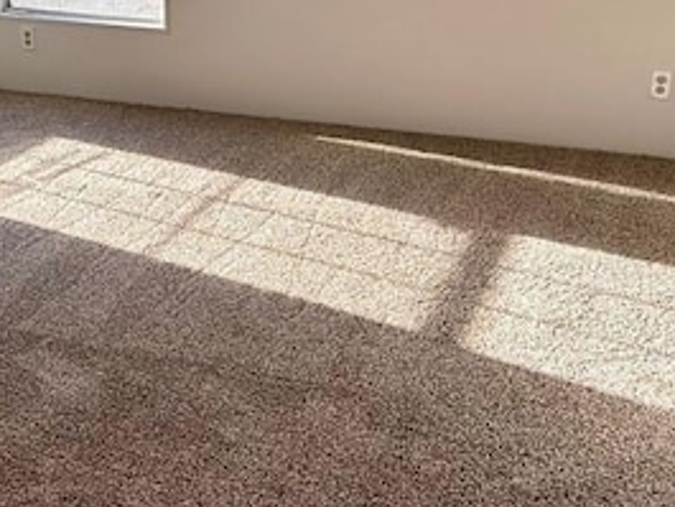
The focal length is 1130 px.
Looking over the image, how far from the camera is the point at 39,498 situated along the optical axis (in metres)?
2.36

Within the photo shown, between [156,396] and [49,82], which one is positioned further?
[49,82]

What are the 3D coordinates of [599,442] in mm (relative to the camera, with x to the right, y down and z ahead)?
(583, 419, 2689)

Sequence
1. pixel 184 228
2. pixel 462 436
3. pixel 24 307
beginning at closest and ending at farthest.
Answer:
pixel 462 436 < pixel 24 307 < pixel 184 228

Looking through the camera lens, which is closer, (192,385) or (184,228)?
(192,385)

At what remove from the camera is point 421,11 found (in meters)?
4.60

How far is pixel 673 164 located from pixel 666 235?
0.73 m

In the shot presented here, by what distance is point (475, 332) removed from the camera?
3158mm

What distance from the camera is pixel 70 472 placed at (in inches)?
96.6

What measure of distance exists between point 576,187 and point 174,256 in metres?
1.56

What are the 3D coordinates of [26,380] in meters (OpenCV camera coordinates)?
(-0.78, 0.32, 2.80)

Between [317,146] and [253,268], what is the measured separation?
48.8 inches

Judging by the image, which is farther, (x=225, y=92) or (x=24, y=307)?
(x=225, y=92)

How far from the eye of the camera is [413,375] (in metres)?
2.92

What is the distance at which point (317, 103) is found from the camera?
4907 millimetres

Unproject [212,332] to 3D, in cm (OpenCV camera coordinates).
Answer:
(-34, 21, 308)

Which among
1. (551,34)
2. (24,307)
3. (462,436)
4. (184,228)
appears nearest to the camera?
(462,436)

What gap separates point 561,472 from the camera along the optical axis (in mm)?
2569

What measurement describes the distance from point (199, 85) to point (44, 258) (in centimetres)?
175

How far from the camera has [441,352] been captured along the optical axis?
120 inches

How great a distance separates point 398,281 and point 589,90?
5.07 ft

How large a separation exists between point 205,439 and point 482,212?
1693 millimetres

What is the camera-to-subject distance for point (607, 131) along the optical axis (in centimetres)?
460
